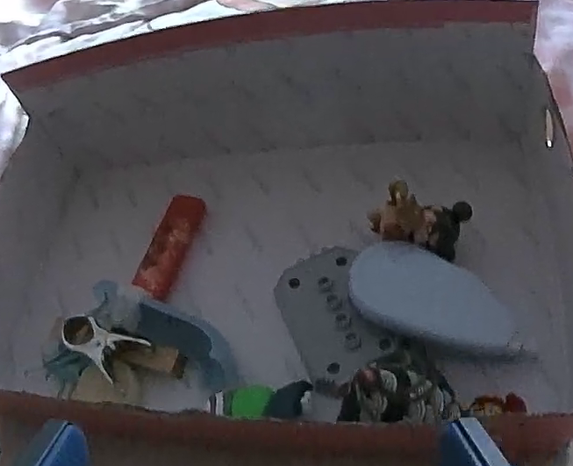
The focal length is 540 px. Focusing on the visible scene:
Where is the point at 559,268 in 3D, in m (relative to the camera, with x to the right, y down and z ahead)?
(0.118, 0.013, 0.213)

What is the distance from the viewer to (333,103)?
26.8cm

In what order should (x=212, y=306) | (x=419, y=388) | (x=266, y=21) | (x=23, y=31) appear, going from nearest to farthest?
(x=419, y=388), (x=266, y=21), (x=212, y=306), (x=23, y=31)

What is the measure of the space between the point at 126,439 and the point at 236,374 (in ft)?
0.189

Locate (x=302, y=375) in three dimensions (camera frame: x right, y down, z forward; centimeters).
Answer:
(0.7, 6.0, 22.1)

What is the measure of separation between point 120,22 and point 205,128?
0.344 m

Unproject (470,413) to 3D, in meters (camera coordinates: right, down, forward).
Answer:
(0.068, 0.065, 0.182)

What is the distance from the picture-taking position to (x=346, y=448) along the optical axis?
178 mm

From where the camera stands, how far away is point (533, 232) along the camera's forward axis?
236 millimetres

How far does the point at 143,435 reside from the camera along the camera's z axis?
210 millimetres

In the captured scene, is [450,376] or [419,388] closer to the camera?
[419,388]

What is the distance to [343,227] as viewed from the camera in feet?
0.854

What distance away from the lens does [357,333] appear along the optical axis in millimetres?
220

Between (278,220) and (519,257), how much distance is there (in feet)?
0.389

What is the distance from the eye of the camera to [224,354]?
230mm

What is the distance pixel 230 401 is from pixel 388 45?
6.64 inches

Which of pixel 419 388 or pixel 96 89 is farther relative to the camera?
pixel 96 89

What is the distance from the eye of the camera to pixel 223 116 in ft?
0.932

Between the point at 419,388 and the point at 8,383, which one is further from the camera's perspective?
the point at 8,383

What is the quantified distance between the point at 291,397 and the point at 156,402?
0.221 feet

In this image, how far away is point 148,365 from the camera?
22.9 centimetres

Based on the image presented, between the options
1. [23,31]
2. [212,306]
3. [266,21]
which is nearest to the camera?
[266,21]

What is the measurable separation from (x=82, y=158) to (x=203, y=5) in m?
0.222
